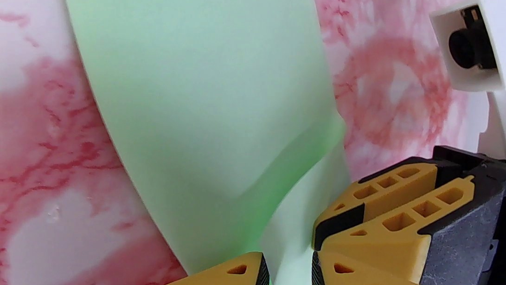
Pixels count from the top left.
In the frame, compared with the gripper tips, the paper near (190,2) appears higher.
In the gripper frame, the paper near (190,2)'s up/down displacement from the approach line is 3 inches up.
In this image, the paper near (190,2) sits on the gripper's left.
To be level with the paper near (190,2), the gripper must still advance 1 inch.
